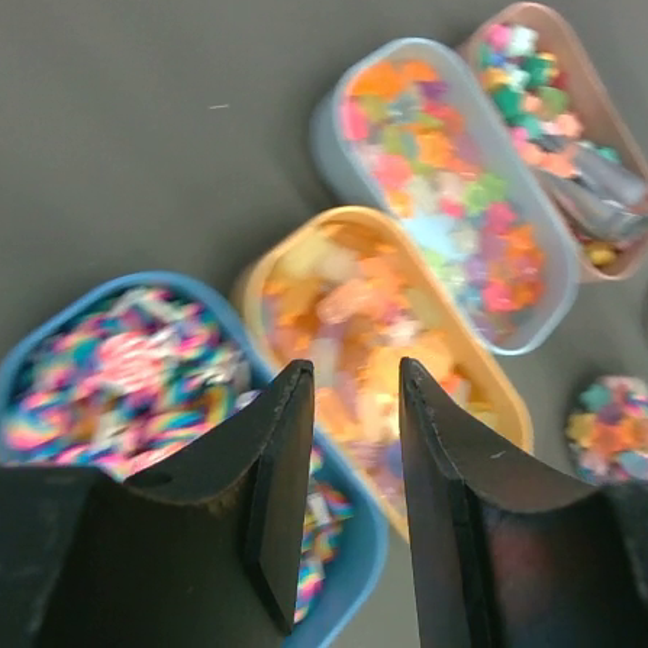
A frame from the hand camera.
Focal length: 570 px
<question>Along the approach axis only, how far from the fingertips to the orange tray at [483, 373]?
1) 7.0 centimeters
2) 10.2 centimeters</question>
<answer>2) 10.2 centimeters</answer>
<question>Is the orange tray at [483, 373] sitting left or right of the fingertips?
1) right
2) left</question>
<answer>1) right</answer>
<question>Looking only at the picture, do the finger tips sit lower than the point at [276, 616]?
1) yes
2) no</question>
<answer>2) no</answer>
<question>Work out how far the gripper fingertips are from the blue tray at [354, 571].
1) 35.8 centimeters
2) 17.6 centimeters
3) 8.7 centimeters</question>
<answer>2) 17.6 centimeters</answer>
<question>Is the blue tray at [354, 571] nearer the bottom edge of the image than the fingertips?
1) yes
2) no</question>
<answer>1) yes</answer>
